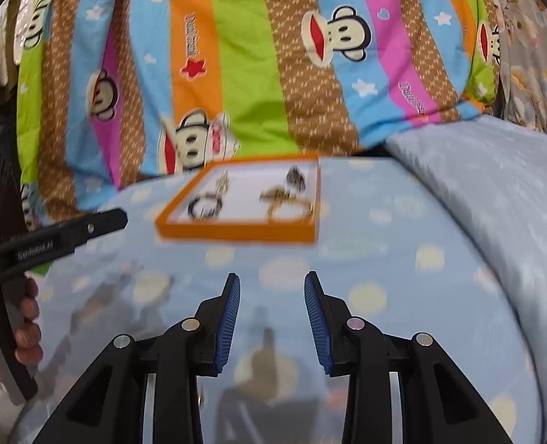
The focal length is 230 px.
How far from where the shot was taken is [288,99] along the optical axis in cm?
48.4

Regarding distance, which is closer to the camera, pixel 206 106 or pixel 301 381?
pixel 301 381

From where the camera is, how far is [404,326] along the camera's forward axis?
0.507 ft

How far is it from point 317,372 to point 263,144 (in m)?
0.482

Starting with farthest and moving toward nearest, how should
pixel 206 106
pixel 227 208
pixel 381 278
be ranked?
pixel 206 106 → pixel 227 208 → pixel 381 278

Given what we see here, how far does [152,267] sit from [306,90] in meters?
0.482

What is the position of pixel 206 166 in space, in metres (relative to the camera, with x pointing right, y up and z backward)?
(-0.125, 0.105, -0.420)

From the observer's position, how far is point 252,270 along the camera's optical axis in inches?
9.22

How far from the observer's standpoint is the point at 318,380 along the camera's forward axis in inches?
5.36

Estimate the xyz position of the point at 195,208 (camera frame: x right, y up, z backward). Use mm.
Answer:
(-122, 20, -351)

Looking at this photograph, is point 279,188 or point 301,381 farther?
point 279,188

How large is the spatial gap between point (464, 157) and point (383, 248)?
0.886 feet

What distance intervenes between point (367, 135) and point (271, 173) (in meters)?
0.221

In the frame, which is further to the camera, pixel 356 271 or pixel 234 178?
pixel 234 178

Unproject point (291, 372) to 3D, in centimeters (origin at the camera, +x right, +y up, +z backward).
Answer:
(1.3, -10.9, -14.4)

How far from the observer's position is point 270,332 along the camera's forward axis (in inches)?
6.90

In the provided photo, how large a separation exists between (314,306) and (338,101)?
0.519m

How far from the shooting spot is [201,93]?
0.502m

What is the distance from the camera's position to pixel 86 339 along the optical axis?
173 mm

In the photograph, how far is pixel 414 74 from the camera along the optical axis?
1.534ft

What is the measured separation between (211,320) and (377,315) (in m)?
0.148

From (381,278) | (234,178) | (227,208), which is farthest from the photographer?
(234,178)

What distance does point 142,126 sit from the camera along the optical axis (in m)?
0.547
